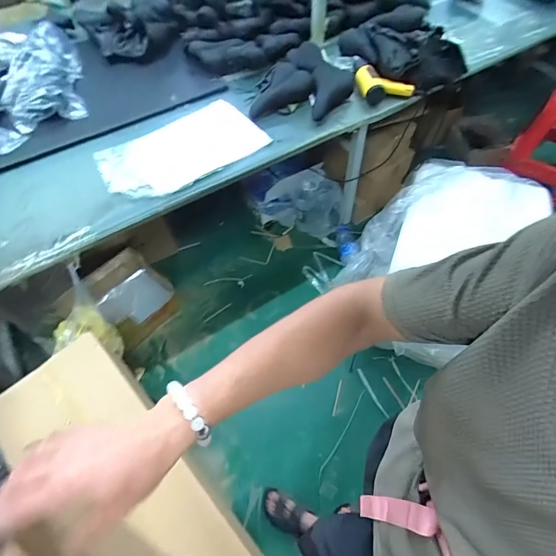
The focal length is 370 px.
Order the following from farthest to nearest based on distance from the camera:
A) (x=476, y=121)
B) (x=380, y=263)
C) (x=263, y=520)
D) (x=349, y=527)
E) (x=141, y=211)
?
(x=476, y=121), (x=380, y=263), (x=263, y=520), (x=141, y=211), (x=349, y=527)

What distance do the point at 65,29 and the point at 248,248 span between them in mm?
1264

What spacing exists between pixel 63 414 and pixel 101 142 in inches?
41.70

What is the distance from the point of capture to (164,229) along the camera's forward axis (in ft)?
5.82

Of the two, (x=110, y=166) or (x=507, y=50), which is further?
(x=507, y=50)

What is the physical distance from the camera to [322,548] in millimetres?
824

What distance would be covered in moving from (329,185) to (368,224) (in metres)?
0.34

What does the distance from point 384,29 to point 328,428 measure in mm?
1649

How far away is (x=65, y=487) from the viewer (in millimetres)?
299

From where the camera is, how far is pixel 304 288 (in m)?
1.81

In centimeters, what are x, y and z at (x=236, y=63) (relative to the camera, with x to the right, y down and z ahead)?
(-17.4, -90.7, 155.3)

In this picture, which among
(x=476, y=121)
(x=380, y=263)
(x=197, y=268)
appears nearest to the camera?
(x=380, y=263)

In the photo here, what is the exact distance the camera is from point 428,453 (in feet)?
1.40

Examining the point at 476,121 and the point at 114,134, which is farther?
the point at 476,121

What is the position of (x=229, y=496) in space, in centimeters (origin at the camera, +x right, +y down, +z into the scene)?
(-17.7, 78.7, 132.2)

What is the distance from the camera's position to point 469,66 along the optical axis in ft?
5.07

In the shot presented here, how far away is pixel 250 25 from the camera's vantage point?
5.659 feet

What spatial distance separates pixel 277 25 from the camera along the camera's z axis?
66.78 inches

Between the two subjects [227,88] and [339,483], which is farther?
[227,88]

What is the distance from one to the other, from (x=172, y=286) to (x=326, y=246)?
0.82 meters

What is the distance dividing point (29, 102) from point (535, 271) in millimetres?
1574

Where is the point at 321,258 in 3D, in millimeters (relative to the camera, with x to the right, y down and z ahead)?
(224, -100, 1905)

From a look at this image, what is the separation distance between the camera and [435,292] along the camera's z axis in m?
0.33
